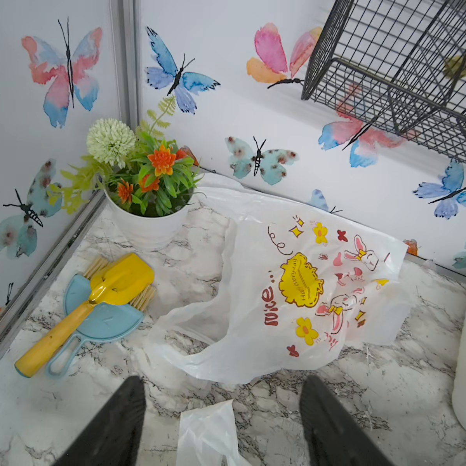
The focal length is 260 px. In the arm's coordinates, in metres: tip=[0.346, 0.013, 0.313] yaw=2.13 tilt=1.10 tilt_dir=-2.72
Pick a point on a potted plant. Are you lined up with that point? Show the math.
Potted plant: at (148, 226)
Going straight down, the gripper lands at: (162, 420)
Offset right in the picture ≈ -0.049 m
Offset up in the picture ≈ 0.210 m
Picture right, in the arm's axes = (cos(yaw), sin(yaw)) = (cos(2.13), sin(2.13)) = (-0.531, 0.848)
Picture up, in the arm's axes = (-sin(yaw), cos(yaw)) = (-0.848, -0.531)
Move = offset right · picture right + offset up · picture up = -0.049 · (-0.531, 0.848) + 0.210 · (-0.848, -0.531) = (-0.152, -0.153) m
New position = tip + move = (0.346, 0.013) + (-0.152, -0.153) = (0.194, -0.140) m
Length of the move = √((-0.152)² + (-0.153)²) = 0.216 m
Lined up (within 0.02 m)? 0.216 ≥ 0.02, so no
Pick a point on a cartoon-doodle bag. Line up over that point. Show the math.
Cartoon-doodle bag: at (298, 290)
Going straight down, the gripper lands at: (162, 420)
Offset right in the picture ≈ 0.180 m
Offset up in the picture ≈ 0.150 m
Picture right, in the arm's axes = (cos(yaw), sin(yaw)) = (cos(2.13), sin(2.13)) = (-0.531, 0.848)
Picture up, in the arm's axes = (-sin(yaw), cos(yaw)) = (-0.848, -0.531)
Move = offset right · picture right + offset up · picture up = 0.180 · (-0.531, 0.848) + 0.150 · (-0.848, -0.531) = (-0.223, 0.073) m
New position = tip + move = (0.346, 0.013) + (-0.223, 0.073) = (0.123, 0.086) m
Length of the move = √((-0.223)² + 0.073²) = 0.235 m
Lined up before the move (within 0.02 m)? 0.235 ≥ 0.02, so no
